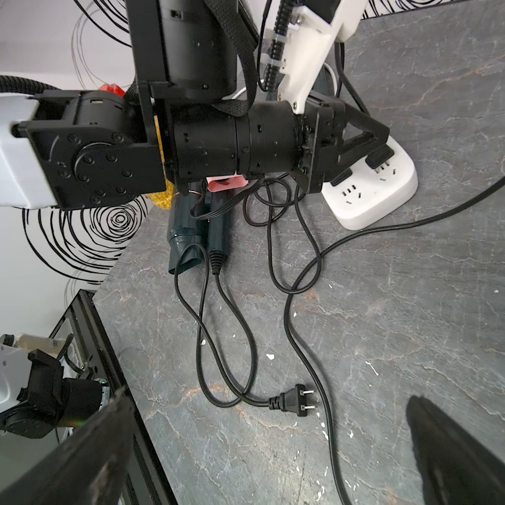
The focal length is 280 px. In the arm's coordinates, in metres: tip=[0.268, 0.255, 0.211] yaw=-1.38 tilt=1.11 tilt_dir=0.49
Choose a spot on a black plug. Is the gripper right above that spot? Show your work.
Black plug: at (291, 402)
Where the gripper would land: (392, 433)
Offset right in the picture ≈ -0.090 m
Offset up in the picture ≈ 0.025 m
Picture right, in the arm's axes = (cos(yaw), sin(yaw)) = (cos(-1.38), sin(-1.38)) = (0.190, -0.982)
Picture up, in the arm's axes = (-sin(yaw), cos(yaw)) = (0.982, 0.190)
Move = offset right * picture right + offset up * picture up = -0.090 * (0.190, -0.982) + 0.025 * (0.982, 0.190) = (0.007, 0.093) m
New position = tip + move = (0.268, 0.255) + (0.007, 0.093) = (0.275, 0.348) m
Distance to move = sqrt(0.007^2 + 0.093^2) = 0.093 m
Lined up (within 0.02 m)? 0.093 >= 0.02, so no
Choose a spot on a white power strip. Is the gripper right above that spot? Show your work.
White power strip: at (373, 192)
Where the gripper would land: (392, 433)
Offset right in the picture ≈ 0.032 m, ignoring height (the point only appears left of the landing spot because of the viewpoint)
Offset up in the picture ≈ 0.213 m
Picture right, in the arm's axes = (cos(yaw), sin(yaw)) = (cos(-1.38), sin(-1.38)) = (0.190, -0.982)
Picture up, in the arm's axes = (-sin(yaw), cos(yaw)) = (0.982, 0.190)
Move = offset right * picture right + offset up * picture up = 0.032 * (0.190, -0.982) + 0.213 * (0.982, 0.190) = (0.215, 0.009) m
New position = tip + move = (0.268, 0.255) + (0.215, 0.009) = (0.483, 0.264) m
Distance to move = sqrt(0.215^2 + 0.009^2) = 0.215 m
Lined up (within 0.02 m)? 0.215 >= 0.02, so no
